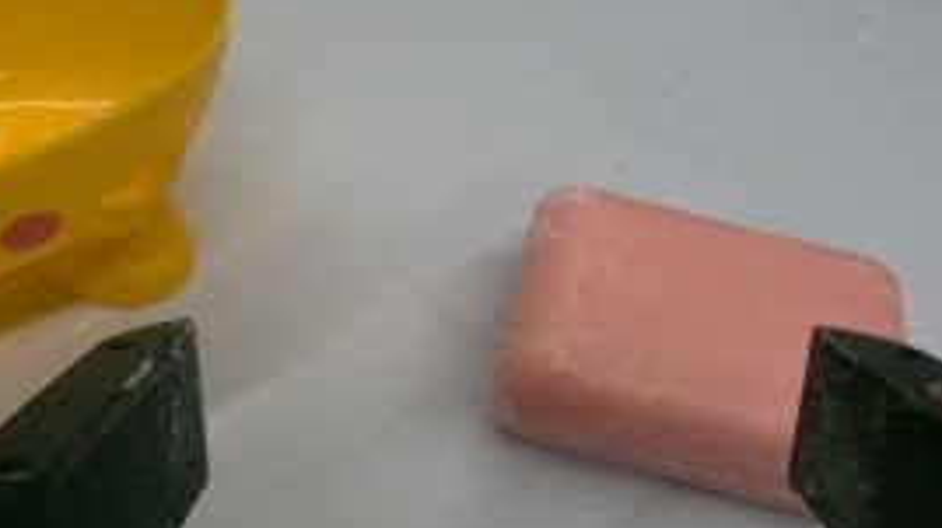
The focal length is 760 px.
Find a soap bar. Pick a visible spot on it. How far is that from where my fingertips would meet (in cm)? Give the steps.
Where the fingertips would meet: at (492, 365), depth ≈ 11.2 cm
Soap bar: at (688, 344), depth ≈ 13.9 cm
Ahead = object depth - fingertip depth = 13.9 - 11.2 = 2.7 cm
Right of the fingertips ≈ 3.9 cm
Down from the fingertips ≈ -0.2 cm
Distance = sqrt(ahead^2 + right^2 + down^2) = sqrt(2.7^2 + 3.9^2 + (-0.2)^2) = 4.7 cm
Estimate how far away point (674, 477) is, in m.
0.148
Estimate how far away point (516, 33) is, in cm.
23.5
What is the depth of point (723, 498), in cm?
15.4
